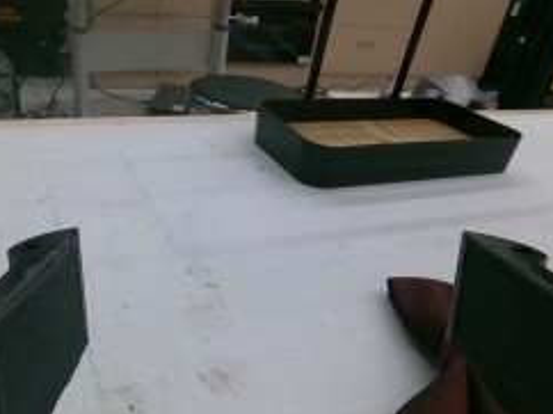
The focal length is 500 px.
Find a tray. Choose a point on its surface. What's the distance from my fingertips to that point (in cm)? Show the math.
Where the fingertips would meet: pixel (261, 268), depth ≈ 11.4 cm
Tray: pixel (325, 152), depth ≈ 32.1 cm
Ahead = object depth - fingertip depth = 32.1 - 11.4 = 20.7 cm
Right of the fingertips ≈ 5.9 cm
Down from the fingertips ≈ -6.1 cm
Straight-line distance = √(ahead² + right² + down²) = √(20.7² + 5.9² + (-6.1)²) = 22.4 cm
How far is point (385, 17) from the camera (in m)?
2.847
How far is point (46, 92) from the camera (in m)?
2.351
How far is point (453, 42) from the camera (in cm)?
312.0
